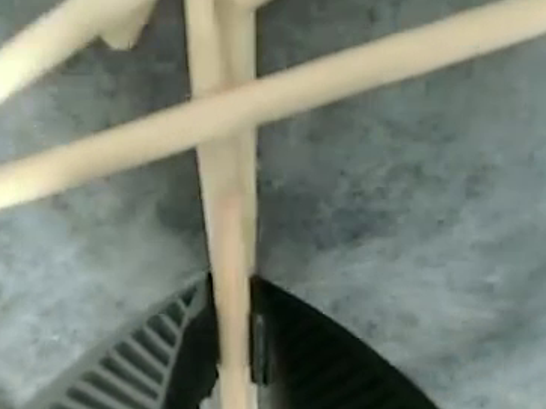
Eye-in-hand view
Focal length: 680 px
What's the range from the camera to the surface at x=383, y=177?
116 mm
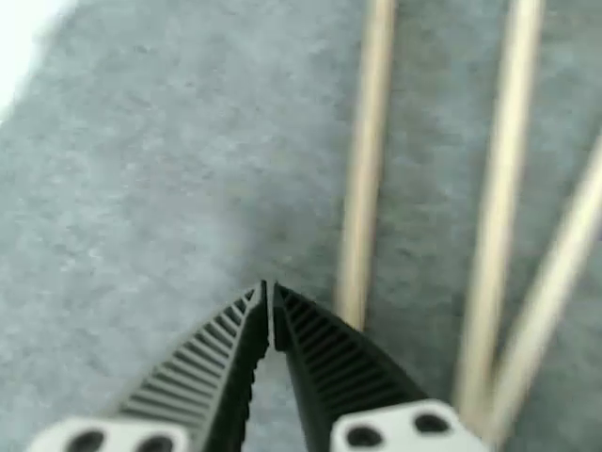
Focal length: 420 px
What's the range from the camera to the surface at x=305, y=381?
90 mm
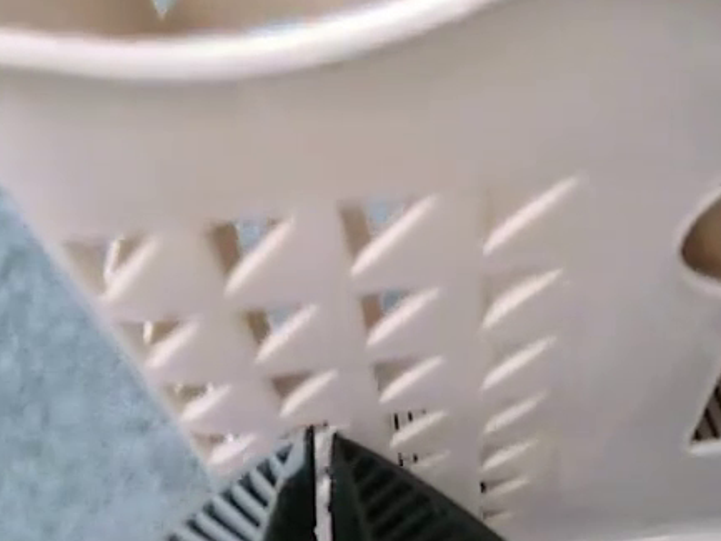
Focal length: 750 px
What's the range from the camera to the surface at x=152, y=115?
79 mm
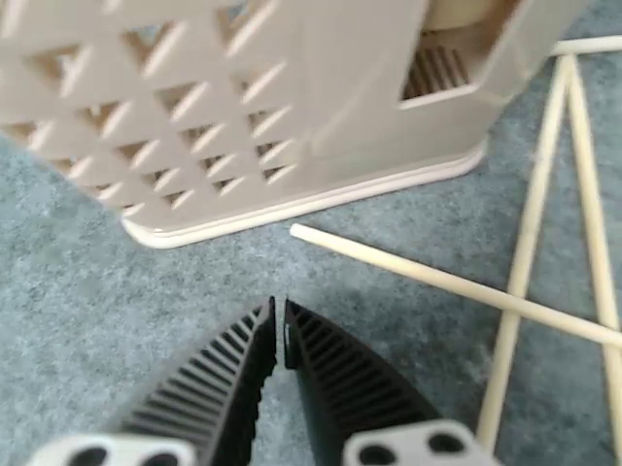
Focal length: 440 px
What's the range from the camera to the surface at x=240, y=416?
91 mm
